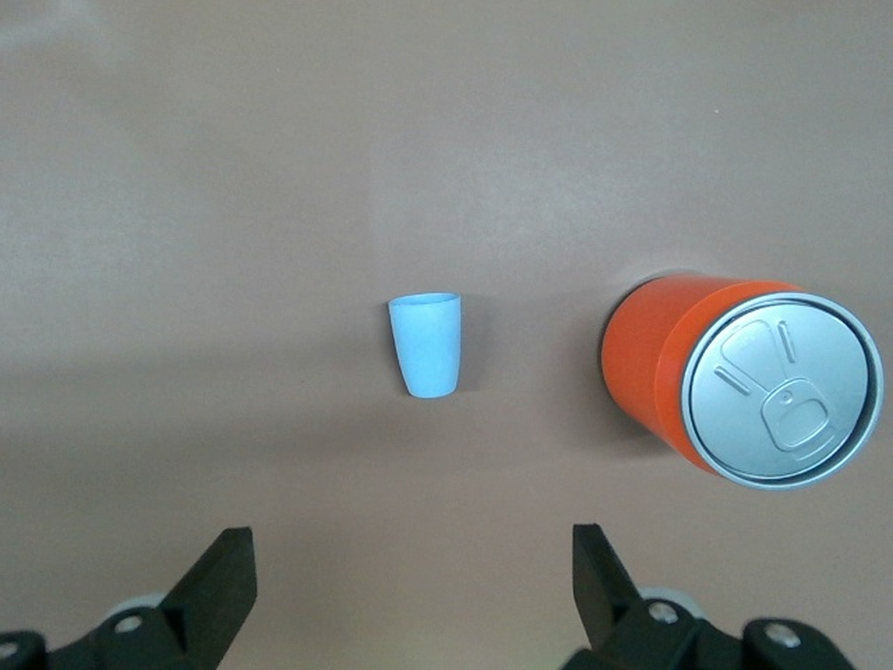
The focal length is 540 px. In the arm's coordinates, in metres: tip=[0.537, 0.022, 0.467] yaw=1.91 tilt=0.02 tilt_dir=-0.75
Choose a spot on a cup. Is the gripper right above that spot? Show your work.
Cup: at (426, 320)
Spot straight below the gripper: (443, 344)
Offset right in the picture ≈ -0.018 m
Offset up in the picture ≈ 0.027 m
Picture right, in the arm's axes = (cos(yaw), sin(yaw)) = (cos(1.91), sin(1.91)) = (-0.333, 0.943)
Picture up, in the arm's axes = (-sin(yaw), cos(yaw)) = (-0.943, -0.333)
Move = offset right * picture right + offset up * picture up = -0.018 * (-0.333, 0.943) + 0.027 * (-0.943, -0.333) = (-0.019, -0.026) m
Goal = tip + move = (0.537, 0.022) + (-0.019, -0.026) = (0.518, -0.004) m
Distance to move = sqrt((-0.019)^2 + (-0.026)^2) = 0.032 m
Lined up (within 0.02 m)? 0.032 >= 0.02, so no
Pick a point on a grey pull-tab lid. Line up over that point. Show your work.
Grey pull-tab lid: at (783, 387)
Spot straight below the gripper: (443, 344)
Offset right in the picture ≈ 0.283 m
Offset up in the picture ≈ -0.020 m
Picture right, in the arm's axes = (cos(yaw), sin(yaw)) = (cos(1.91), sin(1.91)) = (-0.333, 0.943)
Picture up, in the arm's axes = (-sin(yaw), cos(yaw)) = (-0.943, -0.333)
Move = offset right * picture right + offset up * picture up = 0.283 * (-0.333, 0.943) + (-0.020) * (-0.943, -0.333) = (-0.075, 0.274) m
Goal = tip + move = (0.537, 0.022) + (-0.075, 0.274) = (0.462, 0.296) m
Distance to move = sqrt((-0.075)^2 + 0.274^2) = 0.284 m
Lined up before the move (within 0.02 m)? 0.284 >= 0.02, so no
